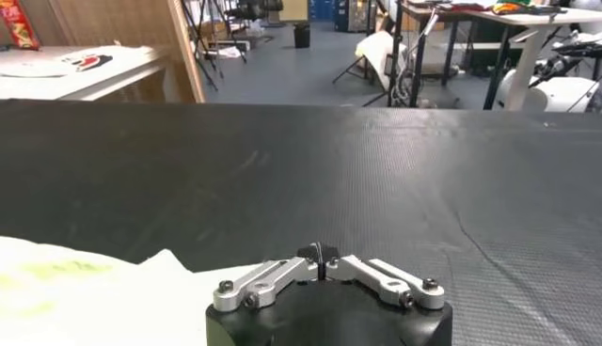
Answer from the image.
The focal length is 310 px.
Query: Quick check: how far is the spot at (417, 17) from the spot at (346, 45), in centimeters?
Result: ~310.9 centimeters
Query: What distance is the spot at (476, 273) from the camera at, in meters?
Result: ~0.219 meters
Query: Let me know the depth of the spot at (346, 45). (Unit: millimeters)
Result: ~4770 millimeters
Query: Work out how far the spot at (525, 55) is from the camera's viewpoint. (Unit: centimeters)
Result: ~128.3 centimeters
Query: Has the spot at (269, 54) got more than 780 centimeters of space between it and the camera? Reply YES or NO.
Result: NO
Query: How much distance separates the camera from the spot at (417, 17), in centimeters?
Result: ~185.2 centimeters
